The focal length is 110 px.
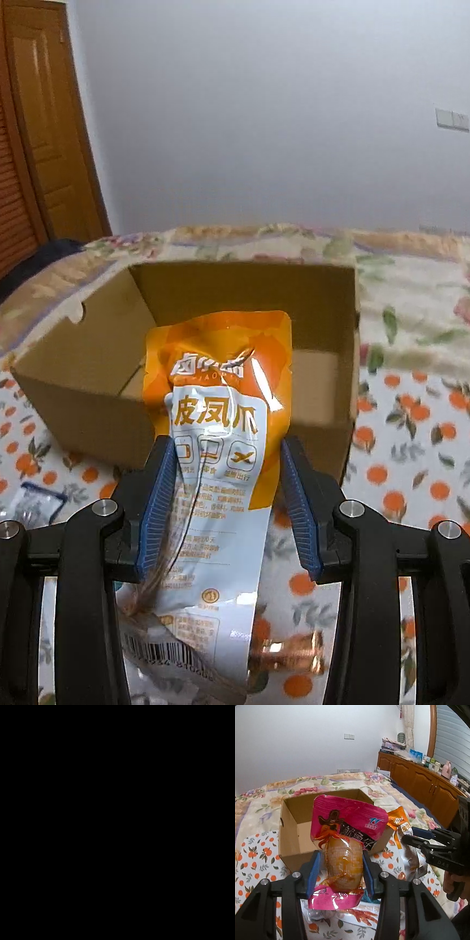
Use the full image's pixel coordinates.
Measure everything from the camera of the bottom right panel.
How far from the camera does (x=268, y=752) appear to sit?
0.968 m

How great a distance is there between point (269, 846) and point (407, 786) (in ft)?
5.455

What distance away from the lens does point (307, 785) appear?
2.497ft

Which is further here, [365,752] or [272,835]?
[365,752]

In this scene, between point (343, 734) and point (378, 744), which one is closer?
point (343, 734)

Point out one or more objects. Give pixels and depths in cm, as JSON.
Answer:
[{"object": "pink squid pouch", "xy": [343, 842], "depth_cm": 10.1}]

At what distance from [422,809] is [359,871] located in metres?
0.772

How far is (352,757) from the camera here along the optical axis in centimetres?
162.7

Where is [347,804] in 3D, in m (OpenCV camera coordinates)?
(-0.004, -0.015, 0.096)

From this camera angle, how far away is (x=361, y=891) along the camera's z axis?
9.3cm

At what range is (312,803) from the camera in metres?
0.400

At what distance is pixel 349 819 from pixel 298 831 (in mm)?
359

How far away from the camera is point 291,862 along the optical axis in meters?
0.205

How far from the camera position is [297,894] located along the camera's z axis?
0.183 ft

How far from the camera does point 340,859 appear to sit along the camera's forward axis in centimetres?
9.3

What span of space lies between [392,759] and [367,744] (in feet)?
1.570

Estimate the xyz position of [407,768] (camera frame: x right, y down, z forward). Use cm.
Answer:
(79.4, -75.8, 130.5)

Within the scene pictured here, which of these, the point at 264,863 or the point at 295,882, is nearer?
the point at 295,882
